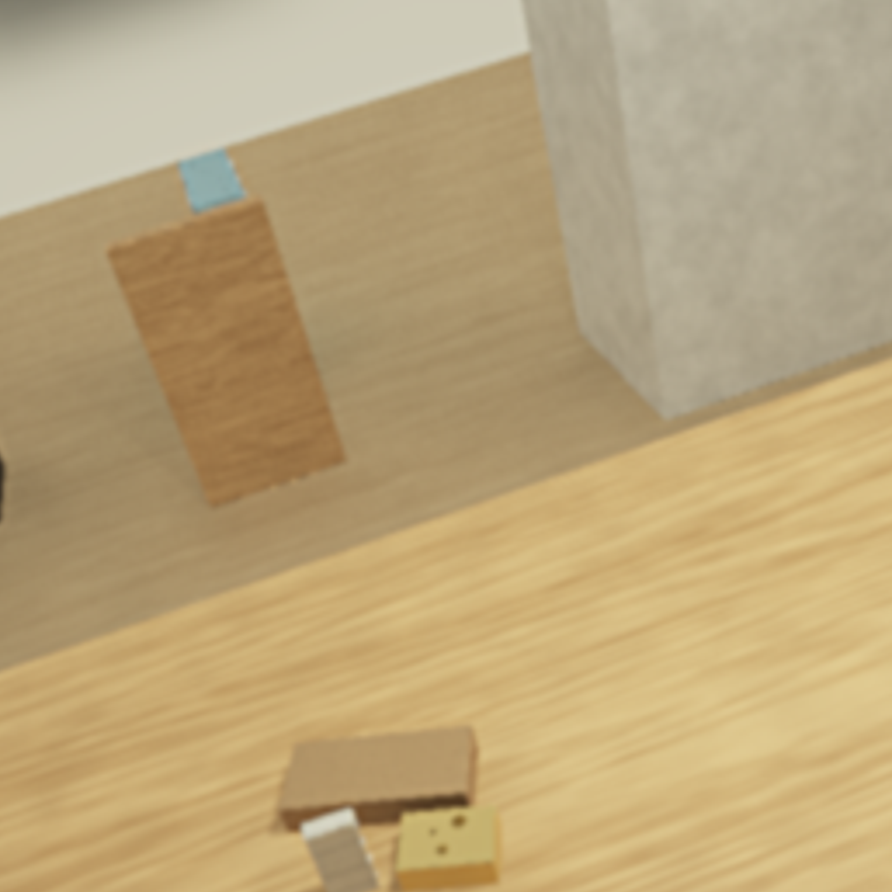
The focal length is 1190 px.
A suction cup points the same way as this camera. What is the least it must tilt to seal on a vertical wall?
~30°
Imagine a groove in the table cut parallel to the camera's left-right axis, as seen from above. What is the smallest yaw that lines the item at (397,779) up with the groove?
~5°
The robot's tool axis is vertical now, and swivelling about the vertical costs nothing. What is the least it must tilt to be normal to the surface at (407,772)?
~0°
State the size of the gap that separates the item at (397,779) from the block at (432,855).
~1.0 centimetres
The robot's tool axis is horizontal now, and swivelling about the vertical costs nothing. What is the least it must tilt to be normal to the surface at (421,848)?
~88°
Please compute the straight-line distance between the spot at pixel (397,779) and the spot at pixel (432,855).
~7.4 centimetres
